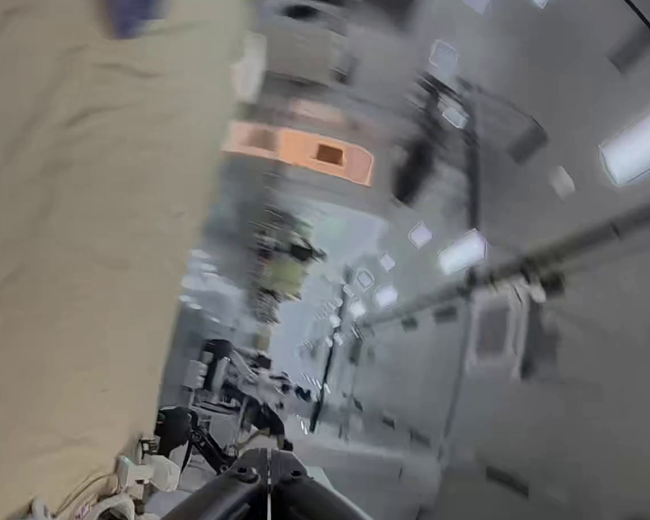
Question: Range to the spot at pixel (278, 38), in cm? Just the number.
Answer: 235

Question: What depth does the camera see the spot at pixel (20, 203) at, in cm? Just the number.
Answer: 25

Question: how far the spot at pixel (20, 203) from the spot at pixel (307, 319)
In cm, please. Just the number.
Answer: 704

